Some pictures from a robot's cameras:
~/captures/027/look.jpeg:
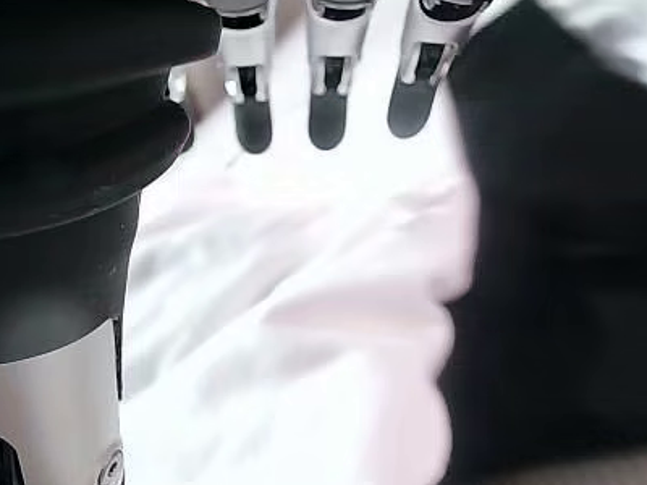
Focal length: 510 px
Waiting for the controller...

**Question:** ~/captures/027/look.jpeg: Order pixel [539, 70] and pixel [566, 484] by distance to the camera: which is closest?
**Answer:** Pixel [566, 484].

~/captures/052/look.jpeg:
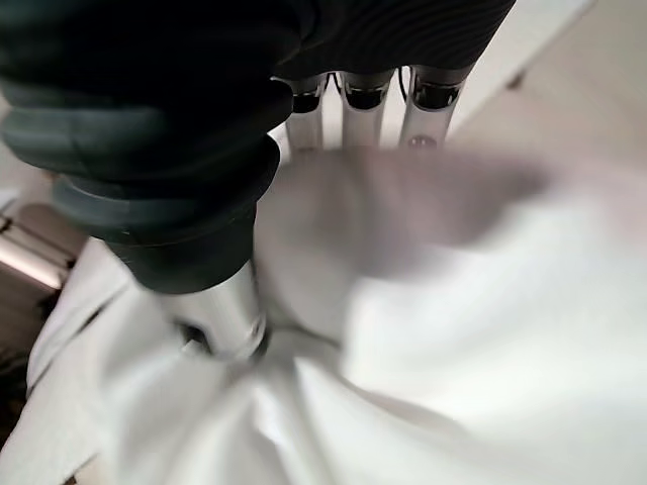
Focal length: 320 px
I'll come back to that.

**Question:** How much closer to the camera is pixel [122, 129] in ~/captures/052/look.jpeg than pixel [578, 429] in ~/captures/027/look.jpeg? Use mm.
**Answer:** 99 mm.

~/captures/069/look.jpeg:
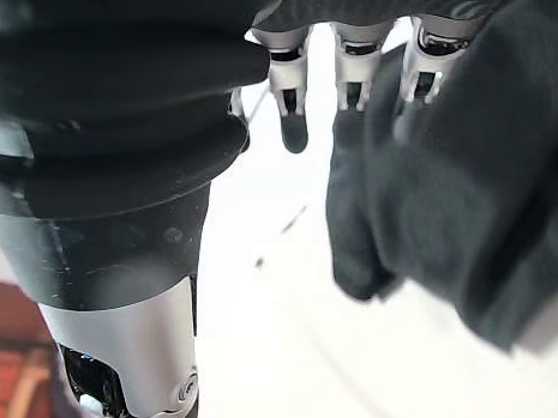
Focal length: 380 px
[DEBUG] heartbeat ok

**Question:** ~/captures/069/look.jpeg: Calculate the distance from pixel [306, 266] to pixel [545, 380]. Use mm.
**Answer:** 284 mm.

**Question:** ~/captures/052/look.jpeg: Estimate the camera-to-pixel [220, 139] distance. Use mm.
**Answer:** 66 mm.

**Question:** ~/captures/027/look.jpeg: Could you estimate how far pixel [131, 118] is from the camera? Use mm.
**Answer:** 64 mm.

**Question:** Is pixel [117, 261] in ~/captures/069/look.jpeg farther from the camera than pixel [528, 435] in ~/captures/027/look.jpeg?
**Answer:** No.

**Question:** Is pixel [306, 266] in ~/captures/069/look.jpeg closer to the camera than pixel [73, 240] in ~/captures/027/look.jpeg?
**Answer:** No.

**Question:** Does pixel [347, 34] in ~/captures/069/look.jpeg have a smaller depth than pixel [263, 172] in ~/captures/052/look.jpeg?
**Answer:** No.

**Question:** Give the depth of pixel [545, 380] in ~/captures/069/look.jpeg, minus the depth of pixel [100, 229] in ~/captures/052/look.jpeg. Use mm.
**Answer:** 161 mm.

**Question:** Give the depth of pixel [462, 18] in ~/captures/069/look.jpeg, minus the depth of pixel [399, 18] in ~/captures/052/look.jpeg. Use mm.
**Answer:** 33 mm.

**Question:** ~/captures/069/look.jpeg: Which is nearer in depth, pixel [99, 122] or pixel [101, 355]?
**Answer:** Pixel [99, 122].

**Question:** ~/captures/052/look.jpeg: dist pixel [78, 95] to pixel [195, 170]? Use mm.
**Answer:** 27 mm.

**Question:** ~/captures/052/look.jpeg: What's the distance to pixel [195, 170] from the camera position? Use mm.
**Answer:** 74 mm.

